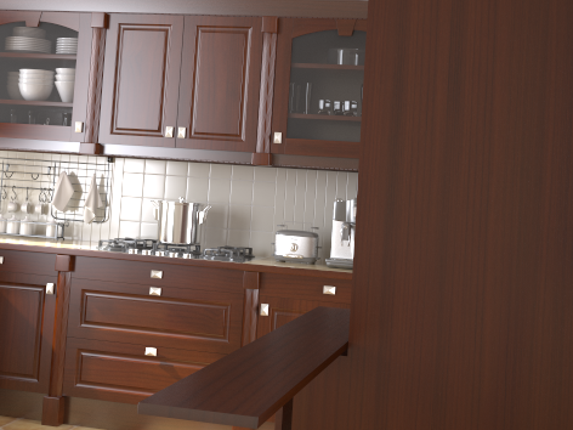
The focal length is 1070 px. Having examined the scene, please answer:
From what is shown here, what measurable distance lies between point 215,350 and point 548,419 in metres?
2.51

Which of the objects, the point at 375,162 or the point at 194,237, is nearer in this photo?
the point at 375,162

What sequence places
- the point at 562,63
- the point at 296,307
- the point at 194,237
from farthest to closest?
the point at 194,237, the point at 296,307, the point at 562,63

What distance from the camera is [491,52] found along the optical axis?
2541 millimetres

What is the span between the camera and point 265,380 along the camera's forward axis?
2.01 m

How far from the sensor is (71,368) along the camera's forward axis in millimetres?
5005

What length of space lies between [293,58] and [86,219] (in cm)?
143

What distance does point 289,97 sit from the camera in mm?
4909

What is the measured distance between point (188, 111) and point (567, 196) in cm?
276

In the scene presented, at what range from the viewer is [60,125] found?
5137mm

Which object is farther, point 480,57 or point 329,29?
point 329,29

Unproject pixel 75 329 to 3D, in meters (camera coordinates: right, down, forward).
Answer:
(-0.98, 0.53, 5.00)

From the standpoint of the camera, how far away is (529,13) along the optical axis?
2522 millimetres

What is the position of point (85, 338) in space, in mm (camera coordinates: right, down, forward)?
(-928, 566, 4988)

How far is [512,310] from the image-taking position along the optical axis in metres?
2.54

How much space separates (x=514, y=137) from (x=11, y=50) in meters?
3.32

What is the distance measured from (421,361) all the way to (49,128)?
9.99 ft

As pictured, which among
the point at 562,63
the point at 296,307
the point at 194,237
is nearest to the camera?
the point at 562,63

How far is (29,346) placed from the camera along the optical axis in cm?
505

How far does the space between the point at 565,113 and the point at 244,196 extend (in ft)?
9.99

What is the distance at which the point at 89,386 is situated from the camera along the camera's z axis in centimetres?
499

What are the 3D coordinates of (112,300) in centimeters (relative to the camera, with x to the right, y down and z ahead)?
(-80, 39, 496)
